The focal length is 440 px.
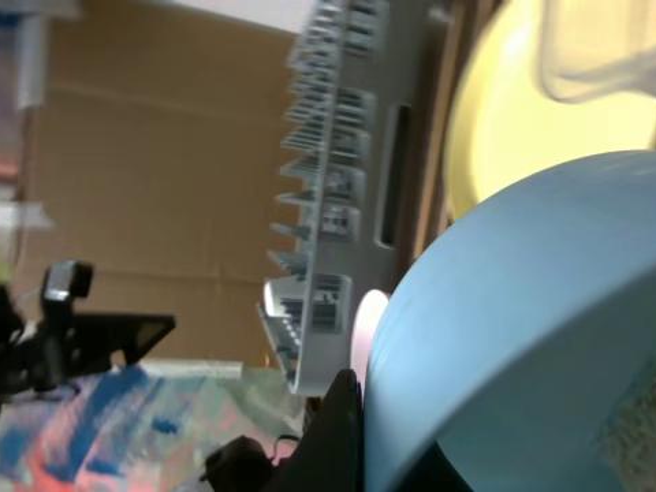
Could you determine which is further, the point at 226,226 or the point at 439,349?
the point at 226,226

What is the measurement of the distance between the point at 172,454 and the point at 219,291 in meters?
0.41

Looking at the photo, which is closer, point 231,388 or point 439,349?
point 439,349

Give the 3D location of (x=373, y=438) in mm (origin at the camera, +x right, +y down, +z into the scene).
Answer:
(7, 30, 68)

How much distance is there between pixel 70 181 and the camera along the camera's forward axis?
0.99 metres

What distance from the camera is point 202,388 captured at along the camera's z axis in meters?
1.09

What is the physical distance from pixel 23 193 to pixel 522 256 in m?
1.12

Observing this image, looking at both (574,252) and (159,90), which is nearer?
(574,252)

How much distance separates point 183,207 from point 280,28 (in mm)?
478

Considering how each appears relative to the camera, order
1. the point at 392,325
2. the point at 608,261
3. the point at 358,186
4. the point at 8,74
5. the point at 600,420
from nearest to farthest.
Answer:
the point at 608,261 < the point at 392,325 < the point at 600,420 < the point at 358,186 < the point at 8,74

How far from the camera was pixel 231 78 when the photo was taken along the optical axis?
3.404 feet

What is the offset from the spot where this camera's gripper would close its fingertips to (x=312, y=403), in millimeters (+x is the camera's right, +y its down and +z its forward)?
(-33, 234, 665)

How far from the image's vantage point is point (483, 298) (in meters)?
0.07

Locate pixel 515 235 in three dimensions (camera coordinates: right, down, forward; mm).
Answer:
(33, -2, 75)

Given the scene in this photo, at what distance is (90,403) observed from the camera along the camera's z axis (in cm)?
105.2

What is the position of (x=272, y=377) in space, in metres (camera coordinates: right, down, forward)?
(-0.135, 0.330, 1.124)

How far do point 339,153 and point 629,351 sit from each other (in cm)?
35.6

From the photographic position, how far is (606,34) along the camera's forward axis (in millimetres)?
216

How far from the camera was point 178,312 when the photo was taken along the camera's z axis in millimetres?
1060

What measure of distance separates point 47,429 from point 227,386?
0.40 m

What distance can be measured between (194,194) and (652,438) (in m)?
1.01

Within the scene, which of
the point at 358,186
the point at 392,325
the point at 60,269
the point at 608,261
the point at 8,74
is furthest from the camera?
the point at 8,74

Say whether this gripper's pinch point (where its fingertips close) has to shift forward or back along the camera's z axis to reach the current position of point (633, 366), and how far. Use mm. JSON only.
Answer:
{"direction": "forward", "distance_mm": 32}

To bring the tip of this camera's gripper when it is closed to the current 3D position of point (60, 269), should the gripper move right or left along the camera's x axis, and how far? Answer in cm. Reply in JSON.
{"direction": "left", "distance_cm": 29.7}

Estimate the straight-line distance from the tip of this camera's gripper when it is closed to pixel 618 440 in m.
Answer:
0.09

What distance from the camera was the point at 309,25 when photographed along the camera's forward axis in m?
0.67

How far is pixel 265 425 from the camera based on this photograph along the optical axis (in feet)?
3.71
